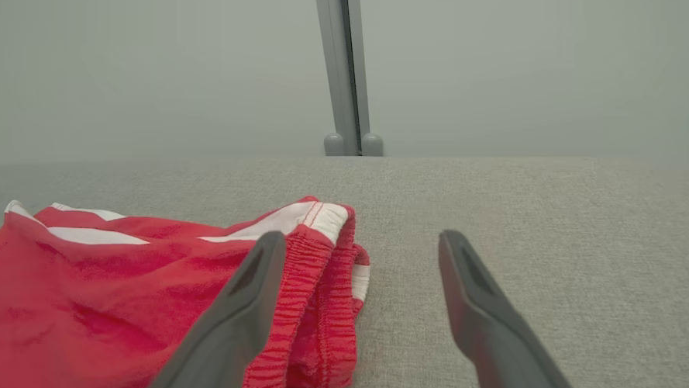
Operator: Camera distance of the spot at (9, 258)?
A: 13.6 centimetres
B: 25.7 centimetres
C: 91.6 centimetres
D: 48.5 centimetres
Robot: B
Operator: The spot at (640, 120) and the spot at (311, 257): which of them is farther from the lens?
A: the spot at (640, 120)
B: the spot at (311, 257)
Robot: A
Operator: Okay, the spot at (482, 119) versus the spot at (630, 199): which one's closer to the camera?
A: the spot at (482, 119)
B: the spot at (630, 199)
Robot: B
